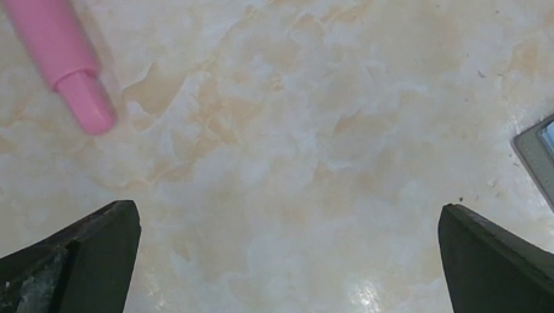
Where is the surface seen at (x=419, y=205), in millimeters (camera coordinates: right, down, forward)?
(86, 30, 316)

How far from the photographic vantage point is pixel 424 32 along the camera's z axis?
0.322m

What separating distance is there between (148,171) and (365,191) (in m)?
0.136

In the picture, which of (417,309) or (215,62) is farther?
(215,62)

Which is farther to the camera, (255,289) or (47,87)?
(47,87)

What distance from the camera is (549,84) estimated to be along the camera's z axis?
0.312 metres

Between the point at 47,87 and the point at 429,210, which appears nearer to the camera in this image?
the point at 429,210

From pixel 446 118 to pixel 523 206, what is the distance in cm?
6.9

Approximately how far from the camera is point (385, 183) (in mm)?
319

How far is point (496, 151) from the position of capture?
0.313 metres

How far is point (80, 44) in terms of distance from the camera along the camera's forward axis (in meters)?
0.322

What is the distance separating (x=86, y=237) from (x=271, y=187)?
215 mm

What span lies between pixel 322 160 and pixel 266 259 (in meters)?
0.069

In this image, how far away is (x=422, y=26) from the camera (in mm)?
322

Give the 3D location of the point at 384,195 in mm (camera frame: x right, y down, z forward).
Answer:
(65, 24, 319)

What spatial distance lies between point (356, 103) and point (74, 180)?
0.610ft

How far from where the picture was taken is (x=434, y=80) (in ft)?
1.048

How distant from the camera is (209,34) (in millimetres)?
335

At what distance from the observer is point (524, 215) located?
1.016ft

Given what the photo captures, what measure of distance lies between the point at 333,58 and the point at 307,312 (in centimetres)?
15.7

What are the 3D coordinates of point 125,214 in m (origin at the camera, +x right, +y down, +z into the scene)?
(-0.040, 0.015, 0.139)
